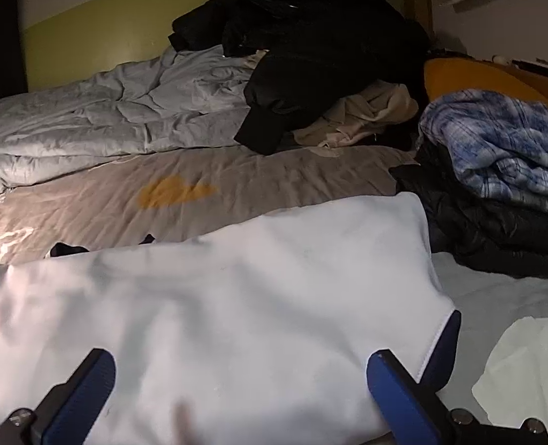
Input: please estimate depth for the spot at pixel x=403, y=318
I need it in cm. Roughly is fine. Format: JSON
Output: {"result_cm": 14}
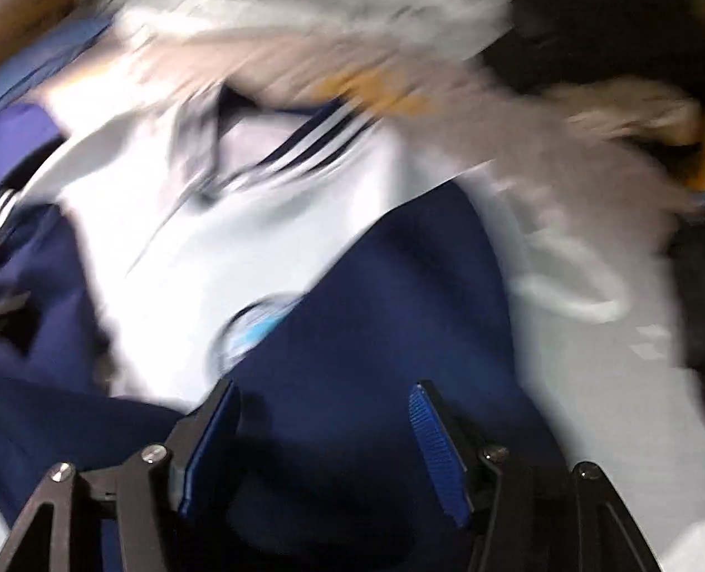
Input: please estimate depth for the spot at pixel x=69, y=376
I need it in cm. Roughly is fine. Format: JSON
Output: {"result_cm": 11}
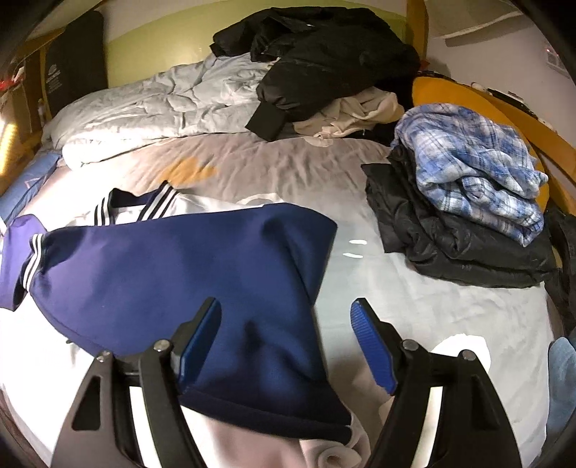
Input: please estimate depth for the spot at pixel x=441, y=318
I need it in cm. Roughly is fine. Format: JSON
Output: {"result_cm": 16}
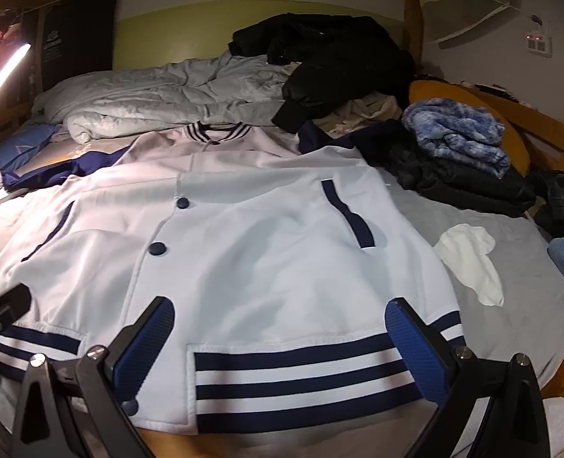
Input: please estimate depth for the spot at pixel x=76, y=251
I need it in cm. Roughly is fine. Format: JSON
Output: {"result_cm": 22}
